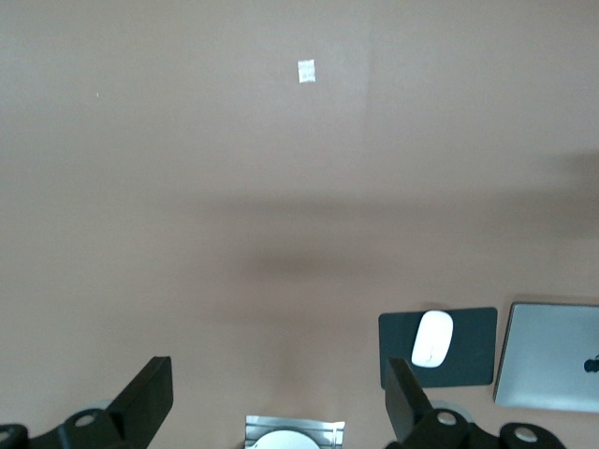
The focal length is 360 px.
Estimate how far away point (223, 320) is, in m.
0.664
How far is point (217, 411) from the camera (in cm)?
72.3
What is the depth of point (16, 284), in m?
0.667
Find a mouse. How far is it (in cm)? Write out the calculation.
Position in the image: (435, 329)
Endpoints: (416, 335), (450, 343)
Span in the image = sqrt((450 - 416)**2 + (343 - 335)**2) = 35 px
True span ~ 6.0 cm
Depth = focal length * true span / span in the image = 360 * 6.0 / 35 = 61.7 cm
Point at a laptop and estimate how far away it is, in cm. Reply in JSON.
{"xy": [549, 357], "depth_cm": 63.7}
